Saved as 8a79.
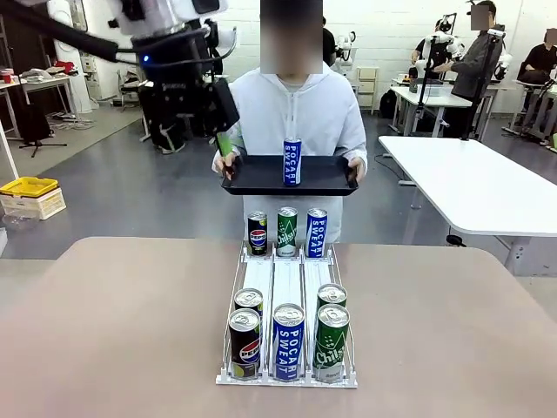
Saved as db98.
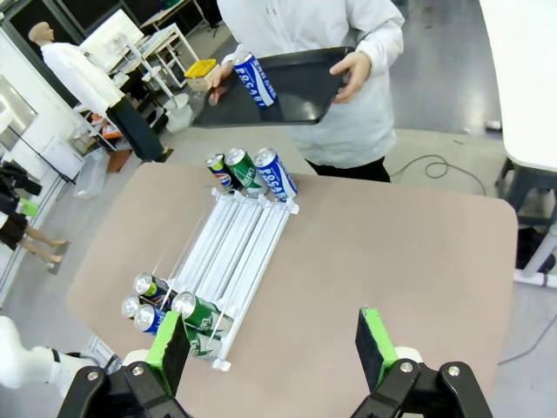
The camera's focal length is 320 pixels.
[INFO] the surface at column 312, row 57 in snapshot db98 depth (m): 0.62
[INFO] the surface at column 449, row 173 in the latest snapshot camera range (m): 1.50
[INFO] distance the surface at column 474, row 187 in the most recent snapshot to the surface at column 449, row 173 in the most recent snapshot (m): 0.17
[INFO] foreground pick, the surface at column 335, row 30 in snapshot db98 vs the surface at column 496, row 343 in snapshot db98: surface at column 496, row 343 in snapshot db98
